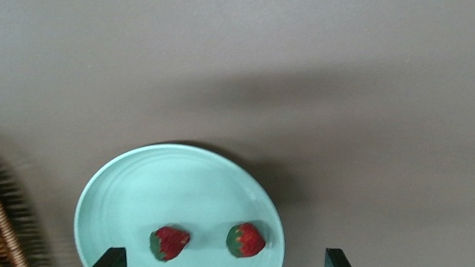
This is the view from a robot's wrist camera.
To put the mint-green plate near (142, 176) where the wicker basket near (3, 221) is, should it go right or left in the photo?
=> left
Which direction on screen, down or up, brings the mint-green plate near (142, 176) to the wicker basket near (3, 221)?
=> down
